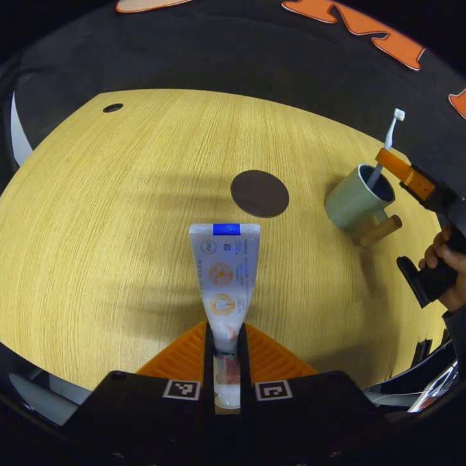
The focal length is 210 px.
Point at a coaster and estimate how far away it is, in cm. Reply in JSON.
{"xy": [260, 193], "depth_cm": 32.8}
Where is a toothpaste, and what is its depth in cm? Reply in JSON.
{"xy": [225, 268], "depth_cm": 12.0}
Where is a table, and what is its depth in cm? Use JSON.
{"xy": [102, 226], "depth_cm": 26.7}
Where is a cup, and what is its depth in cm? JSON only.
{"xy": [354, 197], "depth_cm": 26.7}
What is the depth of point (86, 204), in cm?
27.9
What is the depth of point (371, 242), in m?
0.288
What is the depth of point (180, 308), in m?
0.236
